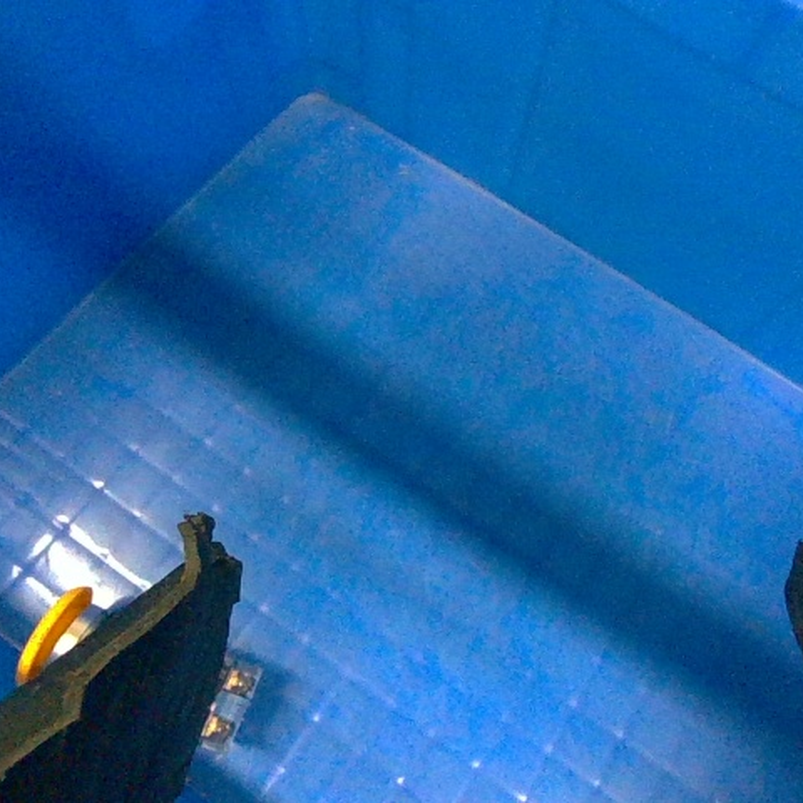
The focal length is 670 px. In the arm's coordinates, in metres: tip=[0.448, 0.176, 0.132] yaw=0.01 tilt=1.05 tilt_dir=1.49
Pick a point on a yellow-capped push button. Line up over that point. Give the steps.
Yellow-capped push button: pixel (59, 628)
Spot straight below the gripper: (393, 709)
Offset right in the picture ≈ -0.119 m
Offset up in the picture ≈ 0.016 m
Picture right, in the arm's axes = (cos(yaw), sin(yaw)) = (cos(0.01), sin(0.01)) = (1.000, 0.010)
Picture up, in the arm's axes = (-sin(yaw), cos(yaw)) = (-0.010, 1.000)
Move = offset right × picture right + offset up × picture up = -0.119 × (1.000, 0.010) + 0.016 × (-0.010, 1.000) = (-0.119, 0.015) m
Target = tip + move = (0.448, 0.176) + (-0.119, 0.015) = (0.329, 0.191) m
Distance to move = √((-0.119)² + 0.015²) = 0.120 m
Lined up before the move (within 0.02 m)? 0.120 ≥ 0.02, so no
